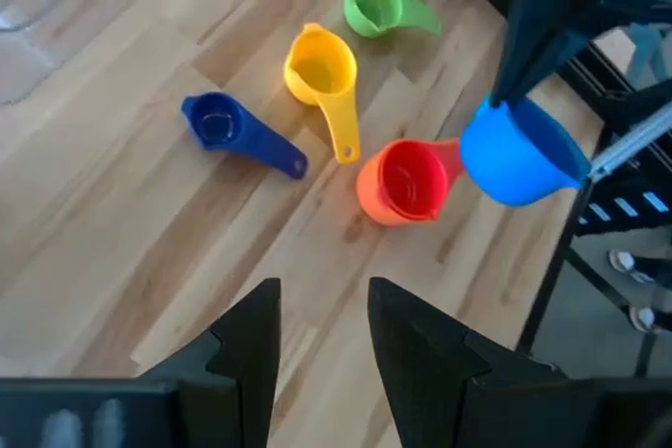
depth reading for the red cup:
0.436 m
the red cup width:
0.101 m
